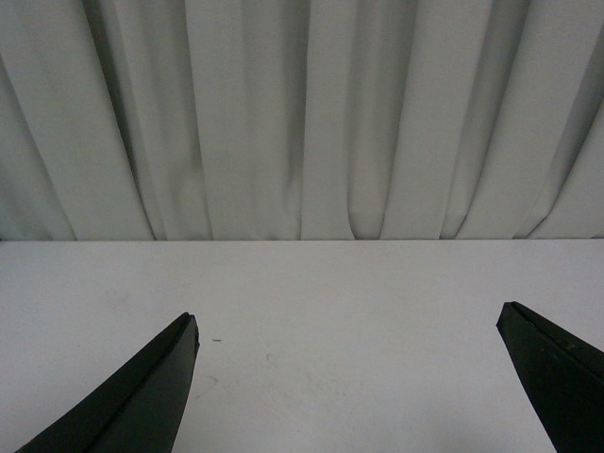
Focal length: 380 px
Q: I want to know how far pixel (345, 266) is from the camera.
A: 22.4 inches.
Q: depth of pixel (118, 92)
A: 20.0 inches.
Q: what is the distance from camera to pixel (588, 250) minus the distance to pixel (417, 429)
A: 9.9 inches.
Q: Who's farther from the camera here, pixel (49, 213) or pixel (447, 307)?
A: Pixel (49, 213).
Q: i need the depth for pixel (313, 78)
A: 17.8 inches.
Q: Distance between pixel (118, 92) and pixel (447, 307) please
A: 20.7 inches.
